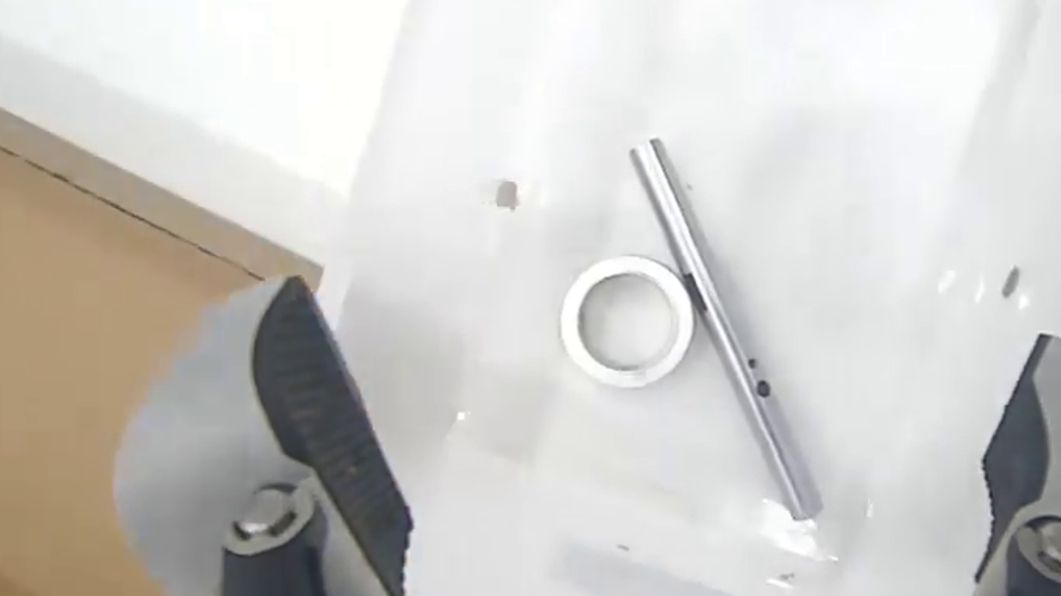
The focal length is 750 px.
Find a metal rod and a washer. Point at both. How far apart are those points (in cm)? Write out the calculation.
Metal rod: at (650, 160), depth ≈ 28.7 cm
Washer: at (656, 273), depth ≈ 28.8 cm
Gap across the image ≈ 4.4 cm
Depth gap = 28.8 − 28.7 = 0.1 cm
Distance = √(gap across the image² + depth gap²) = √(4.4² + 0.1²) = 4.4 cm
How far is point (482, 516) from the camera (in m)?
0.299
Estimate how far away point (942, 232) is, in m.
0.280
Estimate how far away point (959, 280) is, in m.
0.279
